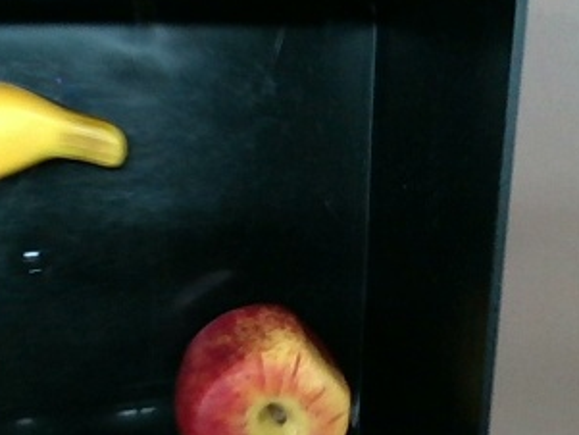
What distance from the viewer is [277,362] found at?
28.3 centimetres

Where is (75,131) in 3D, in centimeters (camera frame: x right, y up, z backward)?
(-8.2, 3.3, -28.1)

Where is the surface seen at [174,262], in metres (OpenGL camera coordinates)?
(-0.052, -0.020, -0.328)

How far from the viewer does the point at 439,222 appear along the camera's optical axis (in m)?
0.293

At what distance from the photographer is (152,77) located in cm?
31.1

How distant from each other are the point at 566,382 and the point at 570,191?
0.099 metres

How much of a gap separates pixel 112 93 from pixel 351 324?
15.4 centimetres

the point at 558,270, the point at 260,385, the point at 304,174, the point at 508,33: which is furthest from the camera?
the point at 558,270

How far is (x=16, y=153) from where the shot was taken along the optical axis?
10.74 inches

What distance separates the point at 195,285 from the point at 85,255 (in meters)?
0.051

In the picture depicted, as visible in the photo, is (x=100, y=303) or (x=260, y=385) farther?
(x=100, y=303)

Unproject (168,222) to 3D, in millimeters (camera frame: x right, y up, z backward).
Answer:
(-54, -2, -324)

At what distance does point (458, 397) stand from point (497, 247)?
61 mm

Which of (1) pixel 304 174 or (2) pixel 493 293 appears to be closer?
(2) pixel 493 293

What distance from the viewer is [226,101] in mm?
321

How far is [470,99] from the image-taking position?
0.890 ft

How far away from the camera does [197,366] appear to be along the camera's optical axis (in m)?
0.293

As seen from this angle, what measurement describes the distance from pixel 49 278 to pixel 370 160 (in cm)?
15.2

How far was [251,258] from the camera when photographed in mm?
338

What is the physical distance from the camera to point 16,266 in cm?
30.9

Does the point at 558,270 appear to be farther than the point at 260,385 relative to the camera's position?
Yes

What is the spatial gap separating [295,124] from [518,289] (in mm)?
140

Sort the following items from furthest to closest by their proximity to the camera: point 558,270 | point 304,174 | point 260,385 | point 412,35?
point 558,270 → point 304,174 → point 412,35 → point 260,385
